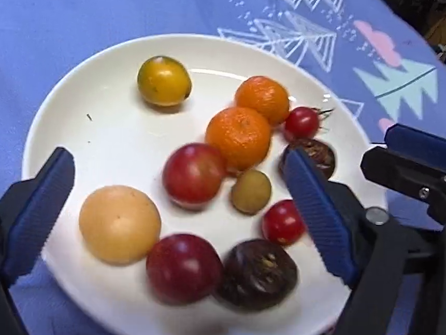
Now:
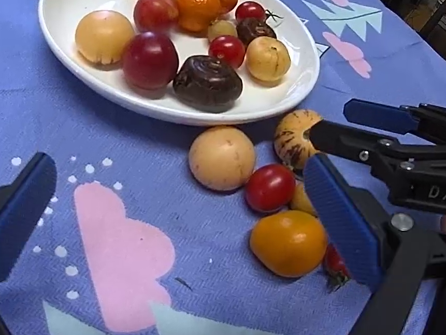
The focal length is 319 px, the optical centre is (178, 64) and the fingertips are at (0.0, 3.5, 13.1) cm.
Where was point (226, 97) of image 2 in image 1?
[280, 295]
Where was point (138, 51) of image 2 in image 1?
[168, 264]
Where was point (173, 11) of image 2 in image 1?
[215, 177]
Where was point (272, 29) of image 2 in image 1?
[329, 147]
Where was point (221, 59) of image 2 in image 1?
[277, 247]
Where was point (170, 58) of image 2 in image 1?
[211, 271]
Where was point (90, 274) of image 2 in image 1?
out of view
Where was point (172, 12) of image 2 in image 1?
[214, 179]
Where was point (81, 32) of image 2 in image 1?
[87, 228]
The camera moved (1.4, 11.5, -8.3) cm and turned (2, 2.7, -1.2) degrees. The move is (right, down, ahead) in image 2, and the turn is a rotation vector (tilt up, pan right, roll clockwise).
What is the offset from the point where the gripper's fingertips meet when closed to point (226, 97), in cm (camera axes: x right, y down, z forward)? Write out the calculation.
Same point in image 1: (280, 295)
Lens distortion: too large to triangulate
Estimated depth ≈ 21.8 cm
Right of the camera = (x − centre x) × depth ÷ focal length = (226 − 178) × 21.8 ÷ 319 = 3.3 cm
Down from the camera = (y − centre y) × depth ÷ focal length = (97 − 64) × 21.8 ÷ 319 = 2.3 cm
Offset = (right, down, depth) − fingertips = (3.3, 2.3, 21.8) − (0.0, 3.5, 13.1) = (3.3, -1.2, 8.7) cm
Would closing now pinch that exact spot? no
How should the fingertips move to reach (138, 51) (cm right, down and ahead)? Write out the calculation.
Same point in image 1: (168, 264)
Lens distortion: too large to triangulate
Estimated depth ≈ 20.8 cm
Right of the camera = (x − centre x) × depth ÷ focal length = (138 − 178) × 20.8 ÷ 319 = -2.6 cm
Down from the camera = (y − centre y) × depth ÷ focal length = (51 − 64) × 20.8 ÷ 319 = -0.8 cm
Offset = (right, down, depth) − fingertips = (-2.6, -0.8, 20.8) − (0.0, 3.5, 13.1) = (-2.6, -4.3, 7.7) cm
Would closing now pinch that exact spot? no
